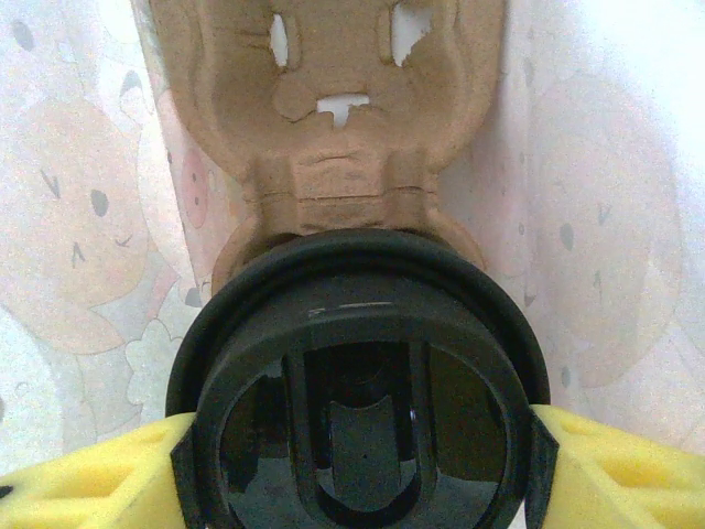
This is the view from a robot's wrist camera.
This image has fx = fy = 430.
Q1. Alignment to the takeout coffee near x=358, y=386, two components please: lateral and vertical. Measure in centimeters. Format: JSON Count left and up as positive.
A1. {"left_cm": 0.1, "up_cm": 1.8}

